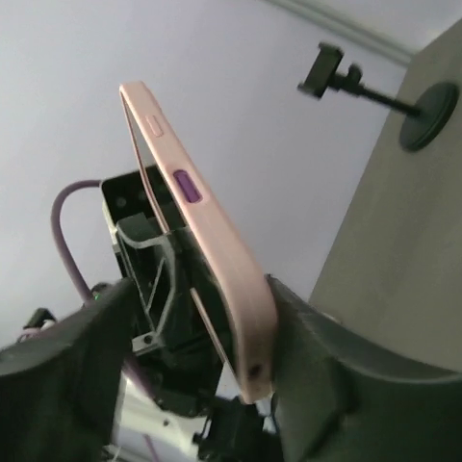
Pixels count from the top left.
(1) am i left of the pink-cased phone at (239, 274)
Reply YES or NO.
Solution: YES.
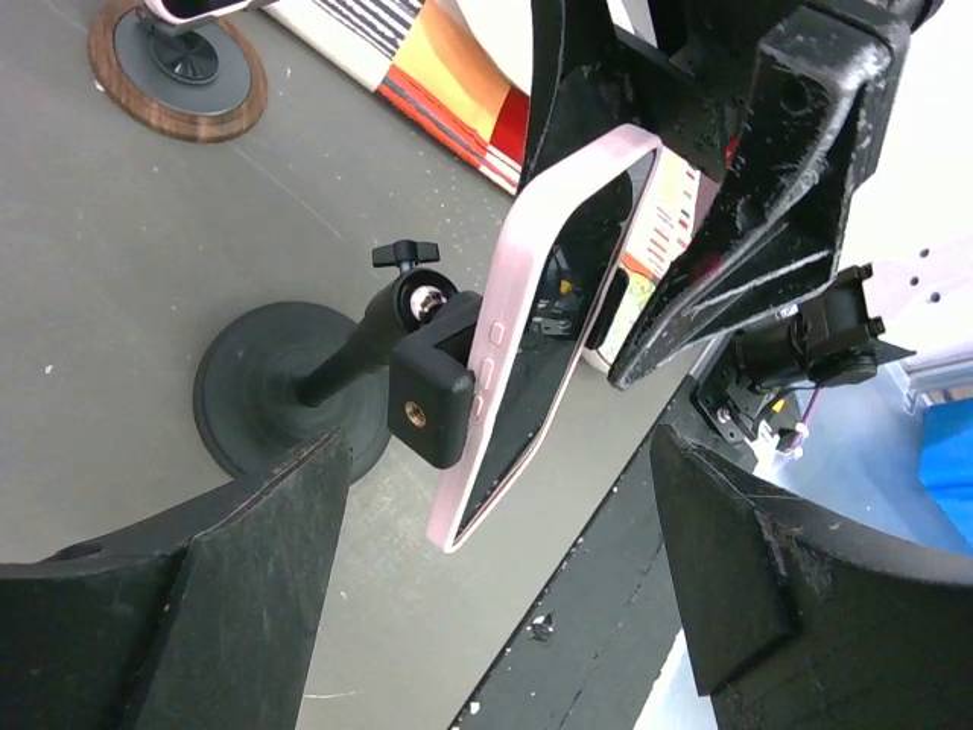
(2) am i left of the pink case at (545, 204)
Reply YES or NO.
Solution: YES.
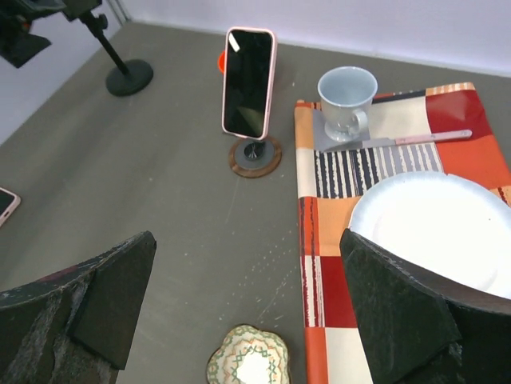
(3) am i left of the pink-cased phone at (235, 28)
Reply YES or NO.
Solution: NO.
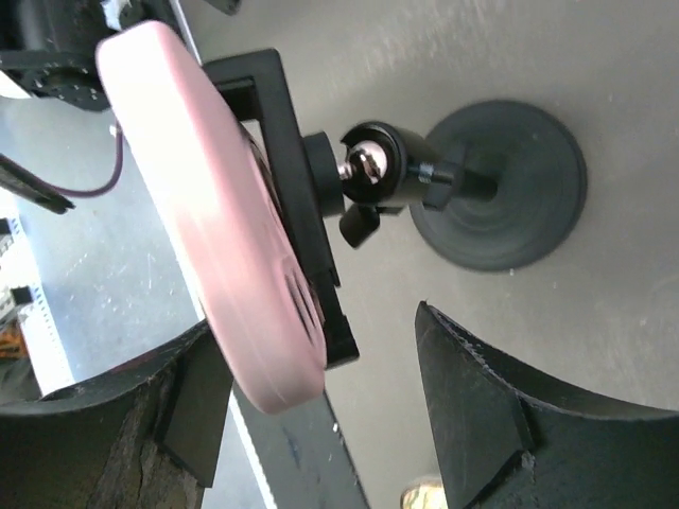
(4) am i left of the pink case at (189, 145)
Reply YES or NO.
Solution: NO.
